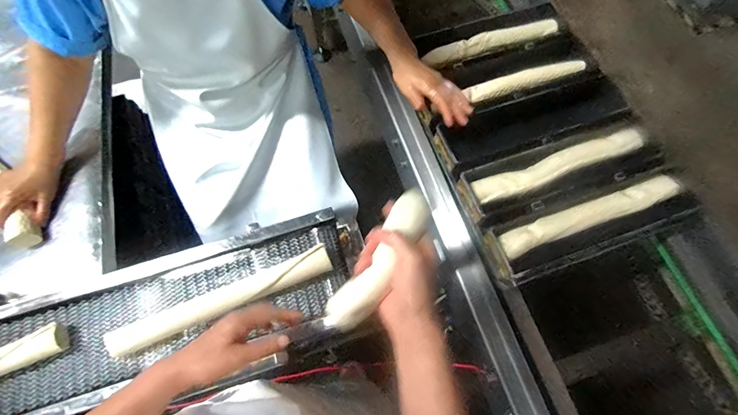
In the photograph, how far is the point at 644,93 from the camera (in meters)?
1.788

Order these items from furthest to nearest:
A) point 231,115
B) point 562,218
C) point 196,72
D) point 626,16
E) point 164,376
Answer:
point 626,16
point 231,115
point 196,72
point 562,218
point 164,376

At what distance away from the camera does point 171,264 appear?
0.676 metres

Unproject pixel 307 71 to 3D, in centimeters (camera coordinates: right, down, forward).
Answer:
(-15.7, -34.3, 89.1)

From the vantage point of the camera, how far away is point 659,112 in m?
1.753

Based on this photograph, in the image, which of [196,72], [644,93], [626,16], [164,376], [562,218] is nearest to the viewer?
[164,376]

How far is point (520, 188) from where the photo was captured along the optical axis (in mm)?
641

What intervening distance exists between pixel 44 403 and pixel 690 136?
97.26 inches

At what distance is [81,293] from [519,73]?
0.963 metres

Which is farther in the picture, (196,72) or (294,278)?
(196,72)

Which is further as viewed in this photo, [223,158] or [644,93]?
[644,93]

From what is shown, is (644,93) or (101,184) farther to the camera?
(644,93)

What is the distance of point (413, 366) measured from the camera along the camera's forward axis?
0.368 meters

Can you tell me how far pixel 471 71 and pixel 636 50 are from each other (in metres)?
1.838

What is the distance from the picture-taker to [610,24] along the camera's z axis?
2.087 m

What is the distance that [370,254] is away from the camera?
0.403m

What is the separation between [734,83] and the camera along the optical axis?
5.237 ft

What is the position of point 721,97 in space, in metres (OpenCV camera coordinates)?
(1.622, -0.506, 1.618)

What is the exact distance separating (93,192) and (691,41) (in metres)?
2.647

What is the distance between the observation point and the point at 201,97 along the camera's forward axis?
2.471 feet

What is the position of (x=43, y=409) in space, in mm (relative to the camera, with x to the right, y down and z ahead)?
(-543, 336, 586)

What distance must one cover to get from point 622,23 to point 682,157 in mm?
915

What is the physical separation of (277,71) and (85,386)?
715 mm
